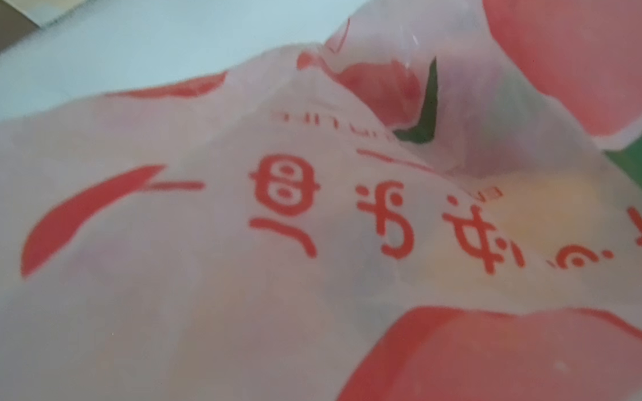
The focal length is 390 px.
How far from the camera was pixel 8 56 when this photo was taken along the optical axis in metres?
0.52

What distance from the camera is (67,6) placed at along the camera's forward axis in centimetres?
51.6

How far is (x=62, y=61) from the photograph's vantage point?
446 mm

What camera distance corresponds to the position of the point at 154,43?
0.36 m

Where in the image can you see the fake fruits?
(547, 215)
